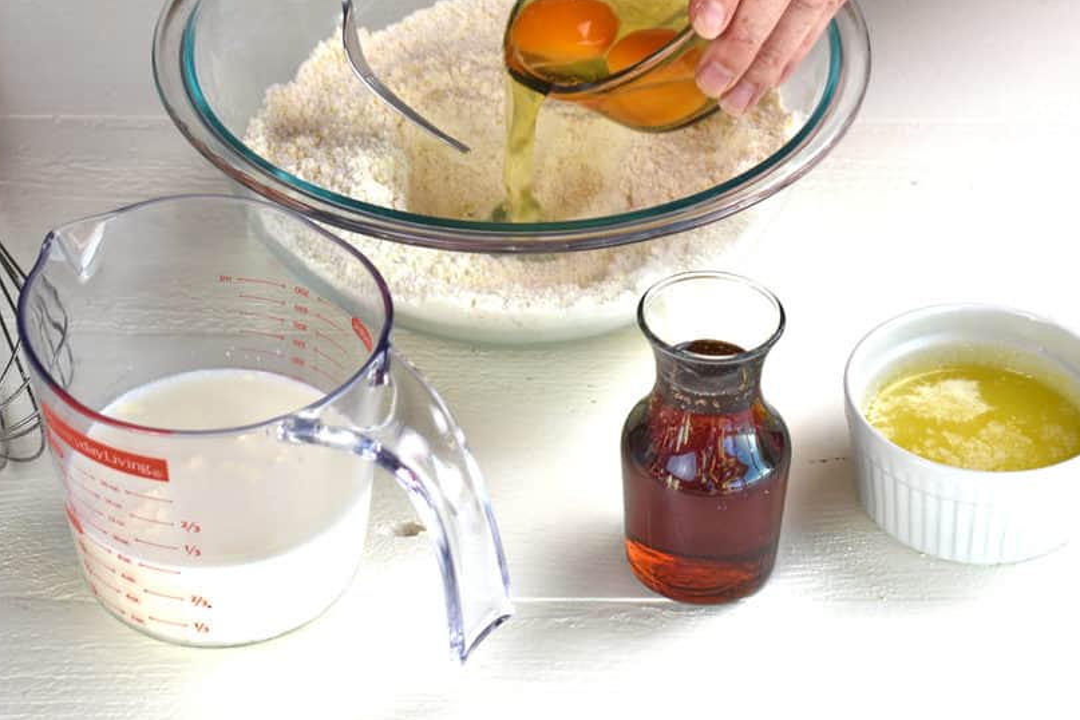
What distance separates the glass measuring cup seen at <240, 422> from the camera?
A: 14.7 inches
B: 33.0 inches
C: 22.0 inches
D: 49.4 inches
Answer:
B
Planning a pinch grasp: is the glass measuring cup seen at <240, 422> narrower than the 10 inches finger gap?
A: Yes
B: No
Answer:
A
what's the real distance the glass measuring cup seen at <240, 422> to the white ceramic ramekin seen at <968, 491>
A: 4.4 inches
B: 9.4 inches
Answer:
B
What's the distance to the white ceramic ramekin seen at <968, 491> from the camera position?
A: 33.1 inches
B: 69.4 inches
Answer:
A
